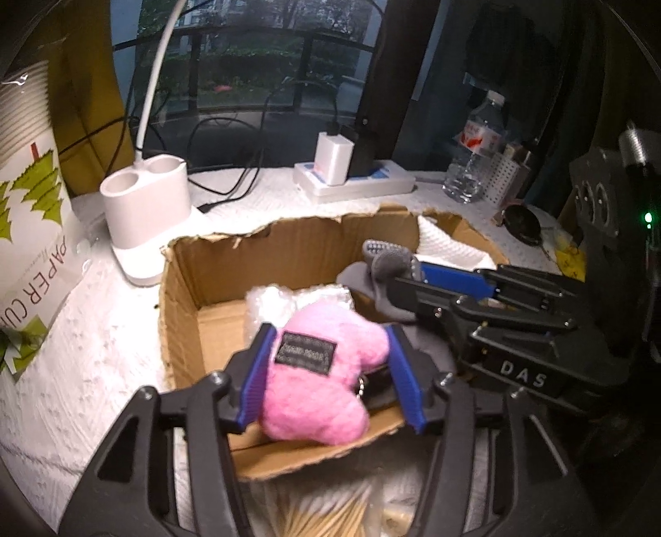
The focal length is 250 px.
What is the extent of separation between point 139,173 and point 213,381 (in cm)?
20.5

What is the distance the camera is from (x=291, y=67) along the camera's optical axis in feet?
1.066

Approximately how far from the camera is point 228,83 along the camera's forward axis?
29.4 cm

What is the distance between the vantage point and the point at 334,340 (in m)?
0.104

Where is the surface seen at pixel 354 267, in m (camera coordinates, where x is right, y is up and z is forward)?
(0.019, -0.001, 0.189)

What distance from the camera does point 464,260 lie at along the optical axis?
0.663ft

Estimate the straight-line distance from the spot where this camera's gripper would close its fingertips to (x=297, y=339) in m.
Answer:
0.031

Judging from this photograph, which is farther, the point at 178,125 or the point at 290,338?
the point at 178,125

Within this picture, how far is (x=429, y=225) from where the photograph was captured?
8.12 inches

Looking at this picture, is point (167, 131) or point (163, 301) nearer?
point (163, 301)

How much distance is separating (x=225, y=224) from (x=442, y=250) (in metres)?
0.216

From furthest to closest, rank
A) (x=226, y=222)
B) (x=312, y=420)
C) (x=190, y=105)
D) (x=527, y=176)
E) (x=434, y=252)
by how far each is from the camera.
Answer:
(x=527, y=176), (x=190, y=105), (x=226, y=222), (x=434, y=252), (x=312, y=420)

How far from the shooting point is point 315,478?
0.112 meters

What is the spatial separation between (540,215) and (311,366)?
62.9cm

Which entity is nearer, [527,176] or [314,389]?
[314,389]

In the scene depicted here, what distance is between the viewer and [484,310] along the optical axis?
10.1 cm

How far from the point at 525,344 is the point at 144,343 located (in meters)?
0.225

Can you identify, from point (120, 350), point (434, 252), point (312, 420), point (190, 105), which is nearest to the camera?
point (312, 420)

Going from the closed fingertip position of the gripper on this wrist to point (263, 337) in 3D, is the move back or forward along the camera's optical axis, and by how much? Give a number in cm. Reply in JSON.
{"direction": "back", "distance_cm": 2.6}

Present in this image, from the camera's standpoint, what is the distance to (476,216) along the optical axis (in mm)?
400

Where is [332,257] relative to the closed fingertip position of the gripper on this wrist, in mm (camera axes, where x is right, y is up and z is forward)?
(3, 42, 67)

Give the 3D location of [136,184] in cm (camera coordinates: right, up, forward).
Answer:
(-16.4, 7.0, 16.2)

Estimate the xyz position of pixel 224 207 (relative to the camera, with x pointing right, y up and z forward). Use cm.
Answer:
(-12.0, 6.8, 27.1)

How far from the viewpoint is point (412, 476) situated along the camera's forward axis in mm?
119

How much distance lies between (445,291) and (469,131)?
1.212ft

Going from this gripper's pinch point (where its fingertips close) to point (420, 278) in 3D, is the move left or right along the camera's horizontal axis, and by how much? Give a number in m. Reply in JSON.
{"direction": "right", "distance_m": 0.059}

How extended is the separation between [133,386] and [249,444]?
8.9cm
